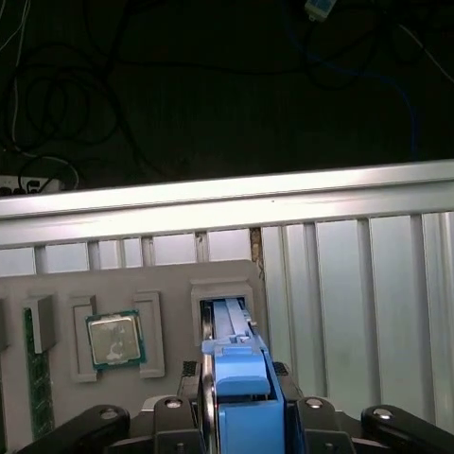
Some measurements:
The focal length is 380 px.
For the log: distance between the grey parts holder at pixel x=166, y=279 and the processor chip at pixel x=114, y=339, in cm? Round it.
5 centimetres
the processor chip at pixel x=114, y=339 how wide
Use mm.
37 millimetres
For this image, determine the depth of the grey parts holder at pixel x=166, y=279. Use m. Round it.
0.27 metres
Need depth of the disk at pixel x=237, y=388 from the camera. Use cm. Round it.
12 centimetres
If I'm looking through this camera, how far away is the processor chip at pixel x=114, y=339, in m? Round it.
0.26 metres
